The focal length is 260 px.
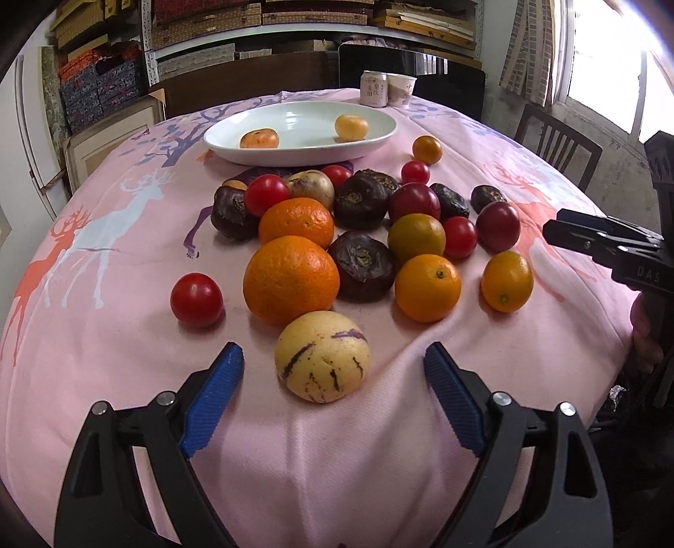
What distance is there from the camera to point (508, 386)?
10.2cm

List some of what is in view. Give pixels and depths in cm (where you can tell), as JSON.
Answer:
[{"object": "white oval plate", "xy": [294, 145]}, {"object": "yellow purple-striped fruit", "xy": [322, 356], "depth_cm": 9.3}]

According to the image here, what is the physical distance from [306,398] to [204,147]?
382 mm

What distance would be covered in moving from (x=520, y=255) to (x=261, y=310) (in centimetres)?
15.5

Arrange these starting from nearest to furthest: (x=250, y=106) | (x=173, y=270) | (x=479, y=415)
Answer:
(x=479, y=415), (x=173, y=270), (x=250, y=106)

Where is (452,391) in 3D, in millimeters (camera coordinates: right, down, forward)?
(44, 42, 82)

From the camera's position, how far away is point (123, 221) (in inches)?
7.85

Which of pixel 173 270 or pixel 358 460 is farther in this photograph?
pixel 173 270

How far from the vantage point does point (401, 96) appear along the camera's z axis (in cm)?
48.5

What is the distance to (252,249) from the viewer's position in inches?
6.94

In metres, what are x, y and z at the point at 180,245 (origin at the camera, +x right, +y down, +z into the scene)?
(-0.120, -0.025, 0.178)

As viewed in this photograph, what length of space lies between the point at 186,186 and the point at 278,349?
9.40 inches

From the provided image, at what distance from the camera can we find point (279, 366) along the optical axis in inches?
3.97

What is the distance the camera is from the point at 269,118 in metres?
0.358

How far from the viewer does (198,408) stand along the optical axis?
68 mm

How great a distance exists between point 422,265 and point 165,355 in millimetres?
144

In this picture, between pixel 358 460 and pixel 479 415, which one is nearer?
pixel 479 415

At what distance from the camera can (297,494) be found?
0.227 ft
